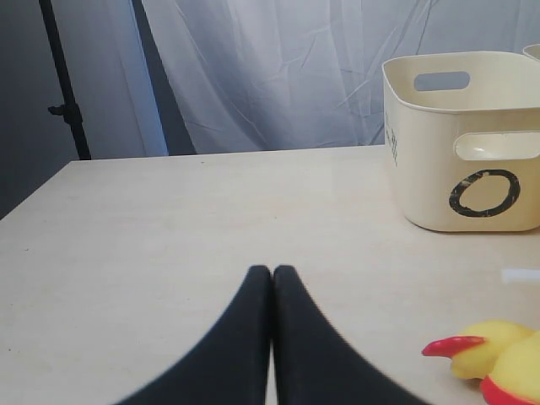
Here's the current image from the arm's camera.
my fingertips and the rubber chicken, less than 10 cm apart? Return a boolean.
false
